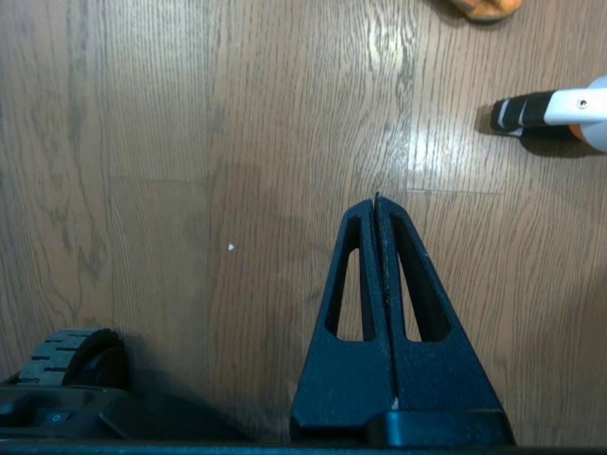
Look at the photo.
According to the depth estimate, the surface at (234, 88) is 20.5 inches from the camera.
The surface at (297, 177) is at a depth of 20.8 inches.
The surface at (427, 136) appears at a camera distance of 19.9 inches.
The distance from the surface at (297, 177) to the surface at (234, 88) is 5.3 inches.
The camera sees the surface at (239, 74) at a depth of 20.3 inches.
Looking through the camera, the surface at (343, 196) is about 20.7 inches away.
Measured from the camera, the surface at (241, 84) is 20.4 inches away.
